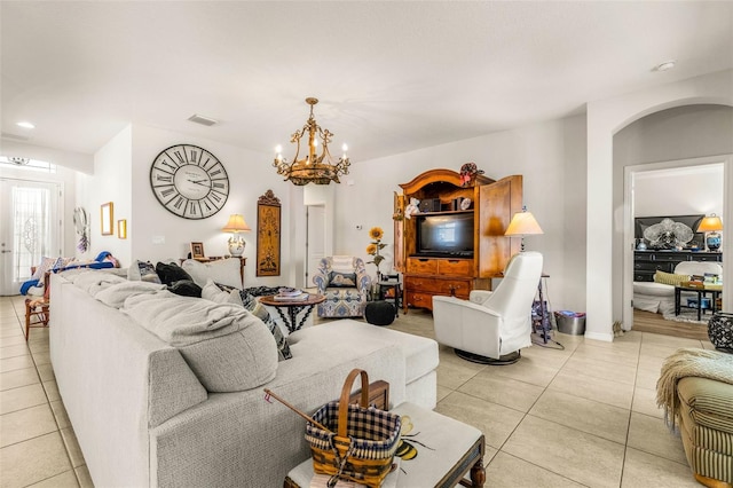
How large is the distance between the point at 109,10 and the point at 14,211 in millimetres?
6883

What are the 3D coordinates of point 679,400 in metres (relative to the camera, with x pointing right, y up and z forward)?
(1.64, -0.82, 1.74)

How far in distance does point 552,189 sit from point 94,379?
192 inches

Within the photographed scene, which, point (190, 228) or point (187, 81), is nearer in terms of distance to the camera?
point (187, 81)

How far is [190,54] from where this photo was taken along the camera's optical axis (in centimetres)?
278

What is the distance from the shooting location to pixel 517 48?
2.70 m

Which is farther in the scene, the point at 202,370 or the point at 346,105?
the point at 346,105

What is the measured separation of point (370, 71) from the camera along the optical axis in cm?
305

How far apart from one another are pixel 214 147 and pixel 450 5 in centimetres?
422

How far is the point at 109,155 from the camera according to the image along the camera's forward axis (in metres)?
5.34

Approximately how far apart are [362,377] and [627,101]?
4.19 m

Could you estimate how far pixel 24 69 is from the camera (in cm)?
306

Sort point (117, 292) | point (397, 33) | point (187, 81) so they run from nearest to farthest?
1. point (117, 292)
2. point (397, 33)
3. point (187, 81)

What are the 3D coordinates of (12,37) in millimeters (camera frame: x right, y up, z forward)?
(-2748, 1603, 2574)

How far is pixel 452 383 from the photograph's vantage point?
2619 millimetres

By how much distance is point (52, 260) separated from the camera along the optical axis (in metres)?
5.70

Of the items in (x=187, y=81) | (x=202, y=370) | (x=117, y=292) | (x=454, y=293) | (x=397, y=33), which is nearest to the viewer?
(x=202, y=370)

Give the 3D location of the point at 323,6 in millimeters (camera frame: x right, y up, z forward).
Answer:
(-287, 1587, 2217)

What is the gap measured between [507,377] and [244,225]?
4168 mm

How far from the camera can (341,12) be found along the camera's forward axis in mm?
2270

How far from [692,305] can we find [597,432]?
4.94 metres

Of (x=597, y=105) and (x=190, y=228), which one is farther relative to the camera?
(x=190, y=228)

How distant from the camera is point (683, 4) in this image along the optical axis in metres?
2.21
